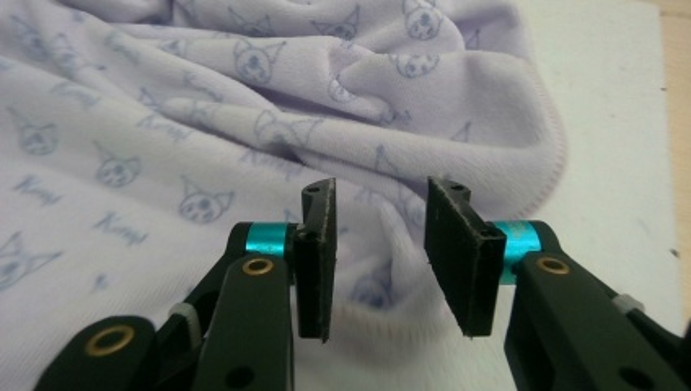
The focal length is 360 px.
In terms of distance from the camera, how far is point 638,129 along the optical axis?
19.6 centimetres

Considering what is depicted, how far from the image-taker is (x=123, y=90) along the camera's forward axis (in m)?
0.185

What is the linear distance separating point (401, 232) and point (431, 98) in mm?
65

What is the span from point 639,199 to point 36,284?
10.02 inches

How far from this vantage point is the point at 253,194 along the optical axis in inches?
5.85

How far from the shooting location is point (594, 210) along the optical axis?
6.41 inches

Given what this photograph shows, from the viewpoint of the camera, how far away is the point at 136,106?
176mm

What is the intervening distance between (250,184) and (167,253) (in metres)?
0.041

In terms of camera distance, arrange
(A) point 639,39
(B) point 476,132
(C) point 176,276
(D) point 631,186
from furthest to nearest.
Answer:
(A) point 639,39 → (D) point 631,186 → (B) point 476,132 → (C) point 176,276

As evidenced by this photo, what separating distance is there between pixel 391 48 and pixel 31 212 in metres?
0.183

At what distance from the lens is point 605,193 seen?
0.169 metres

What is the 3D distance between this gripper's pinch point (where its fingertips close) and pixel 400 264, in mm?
23

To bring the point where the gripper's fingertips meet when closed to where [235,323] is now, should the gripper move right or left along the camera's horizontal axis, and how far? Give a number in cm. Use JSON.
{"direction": "left", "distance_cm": 2.6}

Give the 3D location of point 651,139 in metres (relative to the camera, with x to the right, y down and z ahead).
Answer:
(0.167, -0.030, 0.191)

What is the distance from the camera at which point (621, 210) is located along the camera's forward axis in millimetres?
163

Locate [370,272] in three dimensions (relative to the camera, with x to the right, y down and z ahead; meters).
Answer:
(0.009, 0.027, 0.123)

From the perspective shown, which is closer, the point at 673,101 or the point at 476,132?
the point at 476,132

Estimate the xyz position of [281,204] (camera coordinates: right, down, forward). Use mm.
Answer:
(-26, 4, 145)

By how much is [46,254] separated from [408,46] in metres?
0.179

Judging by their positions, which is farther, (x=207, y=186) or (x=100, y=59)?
(x=100, y=59)

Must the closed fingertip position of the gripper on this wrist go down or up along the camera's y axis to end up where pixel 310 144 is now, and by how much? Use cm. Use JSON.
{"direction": "up", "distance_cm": 2.8}

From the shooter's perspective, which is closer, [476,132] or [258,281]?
[258,281]

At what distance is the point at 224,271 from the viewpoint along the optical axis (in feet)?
0.241

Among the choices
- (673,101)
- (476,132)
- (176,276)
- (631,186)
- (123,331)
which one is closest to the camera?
(123,331)

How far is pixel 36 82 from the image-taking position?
7.09 inches

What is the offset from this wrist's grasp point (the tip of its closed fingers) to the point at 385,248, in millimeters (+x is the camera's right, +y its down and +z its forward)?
(6, 13, 16)

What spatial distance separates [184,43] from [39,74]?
7.6 cm
